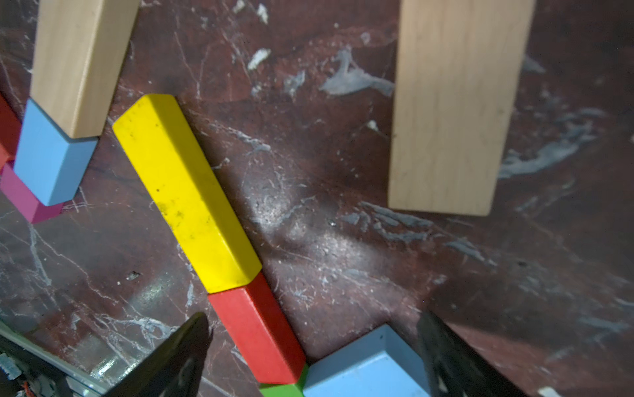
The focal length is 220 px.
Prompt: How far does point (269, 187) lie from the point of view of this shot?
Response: About 105 mm.

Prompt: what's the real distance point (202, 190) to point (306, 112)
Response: About 57 mm.

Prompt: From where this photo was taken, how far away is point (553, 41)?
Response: About 63 mm.

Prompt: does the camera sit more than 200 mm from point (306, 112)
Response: No.

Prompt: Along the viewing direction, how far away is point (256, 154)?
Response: About 102 mm.

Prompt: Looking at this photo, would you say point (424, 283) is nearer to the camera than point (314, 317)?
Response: Yes.

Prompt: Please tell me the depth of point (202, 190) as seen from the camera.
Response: About 102 mm.

